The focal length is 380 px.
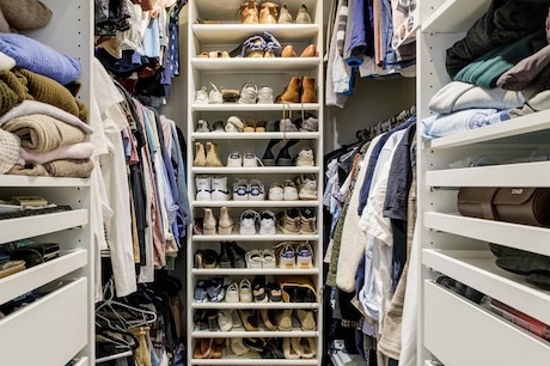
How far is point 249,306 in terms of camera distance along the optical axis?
74.3 inches

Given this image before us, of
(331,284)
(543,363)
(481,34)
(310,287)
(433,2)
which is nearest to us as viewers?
(543,363)

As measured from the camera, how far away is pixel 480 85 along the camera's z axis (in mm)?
821

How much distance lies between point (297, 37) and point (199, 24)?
56cm

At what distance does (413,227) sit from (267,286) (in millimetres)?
1121

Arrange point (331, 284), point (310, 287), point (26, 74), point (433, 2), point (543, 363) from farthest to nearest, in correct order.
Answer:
point (310, 287) > point (331, 284) > point (433, 2) > point (26, 74) > point (543, 363)

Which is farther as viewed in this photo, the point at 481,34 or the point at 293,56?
the point at 293,56

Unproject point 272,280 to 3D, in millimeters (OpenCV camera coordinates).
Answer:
(-23, 558, 2164)

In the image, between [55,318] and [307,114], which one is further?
[307,114]

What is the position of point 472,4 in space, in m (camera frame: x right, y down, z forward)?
(0.42, -0.39, 0.85)

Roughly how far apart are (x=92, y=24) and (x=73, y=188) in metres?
0.40

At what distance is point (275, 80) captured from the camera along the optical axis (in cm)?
226

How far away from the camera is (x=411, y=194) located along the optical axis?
1120 mm

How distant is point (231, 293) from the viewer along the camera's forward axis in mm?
1965

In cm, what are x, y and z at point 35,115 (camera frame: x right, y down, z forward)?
(-44, -12, 67)

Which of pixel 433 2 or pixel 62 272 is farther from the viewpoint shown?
pixel 433 2

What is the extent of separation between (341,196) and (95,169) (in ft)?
3.57

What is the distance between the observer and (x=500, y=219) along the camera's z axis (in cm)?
71

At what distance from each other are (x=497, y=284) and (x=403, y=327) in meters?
0.46

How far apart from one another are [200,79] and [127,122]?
1025mm

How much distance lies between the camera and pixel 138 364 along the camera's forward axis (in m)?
1.49

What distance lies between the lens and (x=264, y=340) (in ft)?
6.70

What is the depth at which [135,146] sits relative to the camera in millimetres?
1381
